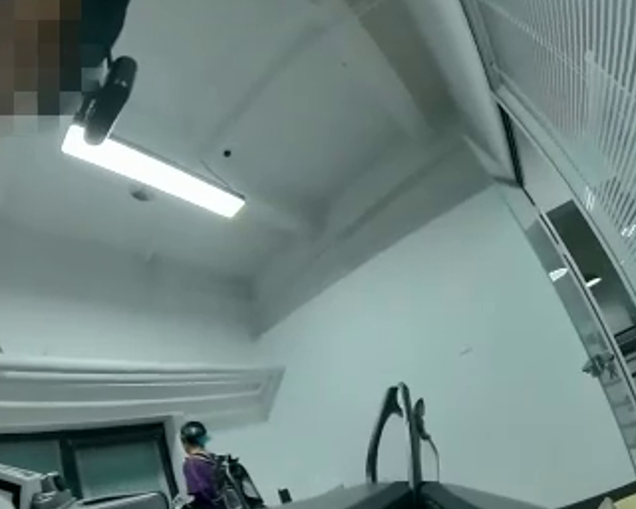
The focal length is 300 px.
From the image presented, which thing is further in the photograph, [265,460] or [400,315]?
[265,460]

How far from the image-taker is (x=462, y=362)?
6.034 feet

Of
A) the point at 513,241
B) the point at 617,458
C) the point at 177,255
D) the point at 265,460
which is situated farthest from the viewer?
the point at 177,255

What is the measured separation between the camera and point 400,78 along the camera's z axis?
2117 millimetres

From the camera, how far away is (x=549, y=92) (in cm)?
78.1

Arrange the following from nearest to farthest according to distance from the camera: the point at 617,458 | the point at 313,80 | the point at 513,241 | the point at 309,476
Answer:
the point at 617,458 → the point at 513,241 → the point at 313,80 → the point at 309,476

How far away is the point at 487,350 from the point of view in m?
1.739

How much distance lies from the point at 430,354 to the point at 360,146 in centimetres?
192.9

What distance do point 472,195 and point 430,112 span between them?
89.0 cm

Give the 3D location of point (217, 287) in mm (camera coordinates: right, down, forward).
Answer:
(-1167, 346, 3594)

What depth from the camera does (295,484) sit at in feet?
8.432

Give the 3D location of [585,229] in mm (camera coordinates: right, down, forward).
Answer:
(2115, -343, 1864)

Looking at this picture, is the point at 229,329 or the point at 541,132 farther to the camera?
the point at 229,329

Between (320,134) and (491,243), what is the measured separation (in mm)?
1646

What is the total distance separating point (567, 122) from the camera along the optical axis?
75.9cm

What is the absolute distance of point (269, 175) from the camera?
9.304ft

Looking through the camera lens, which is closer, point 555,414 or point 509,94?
point 509,94

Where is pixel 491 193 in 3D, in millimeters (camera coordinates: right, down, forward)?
(1278, -527, 2073)

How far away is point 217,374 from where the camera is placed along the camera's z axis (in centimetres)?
265.0

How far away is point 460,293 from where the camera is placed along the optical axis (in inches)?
79.20

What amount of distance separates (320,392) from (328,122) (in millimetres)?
2347

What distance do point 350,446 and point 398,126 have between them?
9.413ft

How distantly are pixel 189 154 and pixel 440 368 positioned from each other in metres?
2.538
